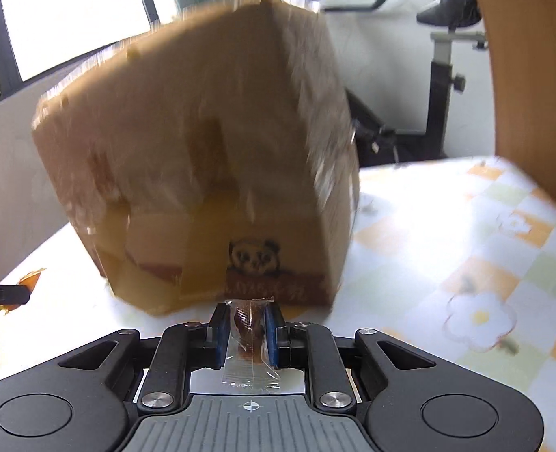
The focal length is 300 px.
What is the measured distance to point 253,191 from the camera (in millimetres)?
187

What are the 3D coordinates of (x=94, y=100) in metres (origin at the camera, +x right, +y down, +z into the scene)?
(-0.133, -0.095, 0.181)

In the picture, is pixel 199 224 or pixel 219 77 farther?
pixel 199 224

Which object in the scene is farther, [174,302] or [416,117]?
[416,117]

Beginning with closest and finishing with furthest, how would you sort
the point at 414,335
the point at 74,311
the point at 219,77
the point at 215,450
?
the point at 215,450
the point at 219,77
the point at 414,335
the point at 74,311

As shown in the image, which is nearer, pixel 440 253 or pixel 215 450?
pixel 215 450

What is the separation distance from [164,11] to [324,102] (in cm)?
148.4

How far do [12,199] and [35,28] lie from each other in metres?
0.801

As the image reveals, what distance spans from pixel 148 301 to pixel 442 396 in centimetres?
18.5

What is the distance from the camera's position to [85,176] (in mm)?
231

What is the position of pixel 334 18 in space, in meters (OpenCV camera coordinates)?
(0.277, -0.946, 1.132)

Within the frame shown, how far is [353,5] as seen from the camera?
971 mm

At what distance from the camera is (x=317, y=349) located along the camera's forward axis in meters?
0.079

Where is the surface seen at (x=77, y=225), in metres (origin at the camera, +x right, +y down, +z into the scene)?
(-0.221, -0.003, 0.282)

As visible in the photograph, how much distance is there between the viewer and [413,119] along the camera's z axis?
1.125m

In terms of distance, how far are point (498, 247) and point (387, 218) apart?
0.127 metres

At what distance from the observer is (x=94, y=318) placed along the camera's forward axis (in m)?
0.274

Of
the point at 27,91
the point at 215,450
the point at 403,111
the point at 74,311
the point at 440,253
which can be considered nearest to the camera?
the point at 215,450

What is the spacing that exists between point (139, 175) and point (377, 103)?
4.182ft

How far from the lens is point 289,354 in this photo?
0.087 meters

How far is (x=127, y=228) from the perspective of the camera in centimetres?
23.0

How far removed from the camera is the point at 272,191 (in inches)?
7.22

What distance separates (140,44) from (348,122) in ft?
0.756
